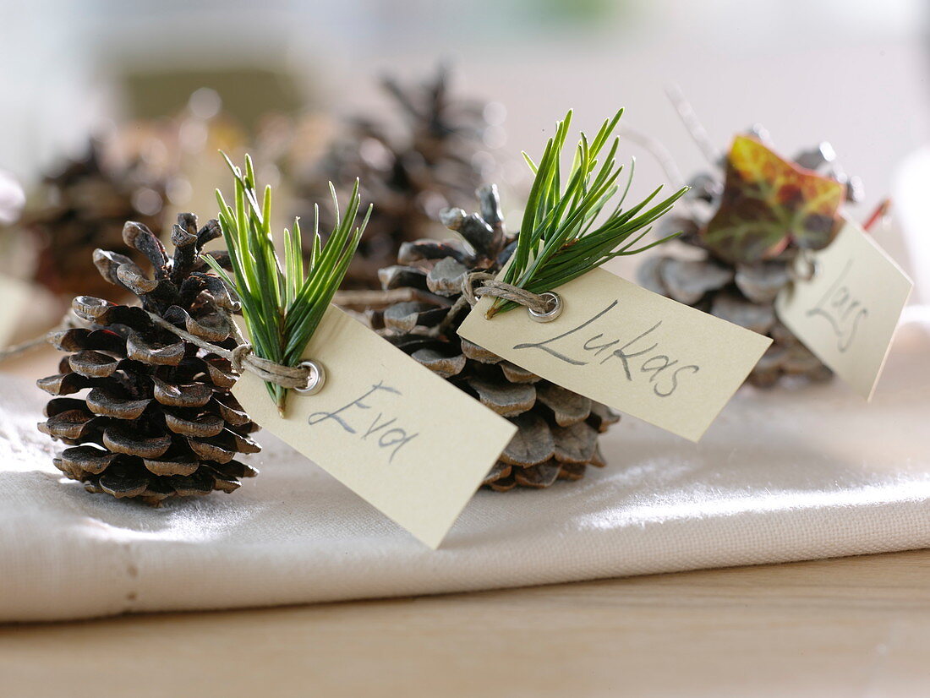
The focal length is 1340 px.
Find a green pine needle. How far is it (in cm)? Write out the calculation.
Pixel: (289, 281)
Edge pixels: (247, 155), (281, 411)
Apparent span = √((281 − 247)² + (411 − 155)²) = 258 px
Physical span ≈ 5.1 cm
Depth = focal length × physical span / apparent span = 1340 × 5.1 / 258 = 26.5 cm
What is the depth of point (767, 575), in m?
0.27
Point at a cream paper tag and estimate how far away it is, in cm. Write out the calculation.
Pixel: (629, 350)
Edge pixels: (467, 319), (746, 374)
Apparent span = √((746 − 467)² + (374 − 319)²) = 284 px
Physical span ≈ 5.6 cm
Depth = focal length × physical span / apparent span = 1340 × 5.6 / 284 = 26.4 cm
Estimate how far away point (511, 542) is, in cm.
26.3
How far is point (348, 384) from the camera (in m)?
0.26
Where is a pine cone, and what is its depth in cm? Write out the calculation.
Pixel: (483, 369)
Edge pixels: (416, 241), (566, 477)
Apparent span = √((566 − 416)² + (477 − 241)²) = 280 px
Physical span ≈ 5.9 cm
Depth = focal length × physical span / apparent span = 1340 × 5.9 / 280 = 28.2 cm
